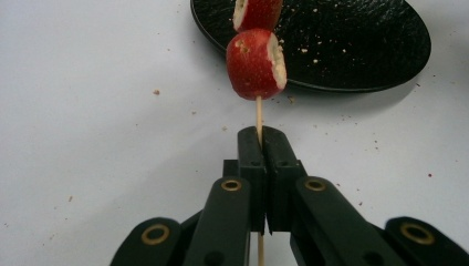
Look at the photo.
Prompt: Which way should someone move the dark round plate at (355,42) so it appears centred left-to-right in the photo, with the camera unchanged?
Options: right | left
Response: left

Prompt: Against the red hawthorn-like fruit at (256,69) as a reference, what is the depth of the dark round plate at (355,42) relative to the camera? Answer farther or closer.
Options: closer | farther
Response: farther

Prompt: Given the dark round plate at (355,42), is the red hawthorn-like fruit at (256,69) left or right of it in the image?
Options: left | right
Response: left

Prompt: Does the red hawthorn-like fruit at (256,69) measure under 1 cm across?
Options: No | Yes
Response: No

